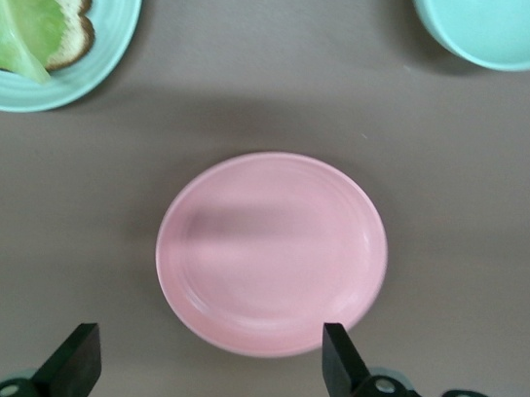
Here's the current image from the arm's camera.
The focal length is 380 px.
The translation of the green bowl near (481, 5) that puts it where the pale green plate near (121, 19) is, in camera coordinates, is 262 millimetres to the left, 11 millimetres down and 1 millimetre back.
Since the pink plate near (272, 253) won't move, the green bowl near (481, 5) must go to the left in the image to meet it.
The vertical direction in the picture that takes the pink plate near (272, 253) to the green bowl near (481, 5) is up.
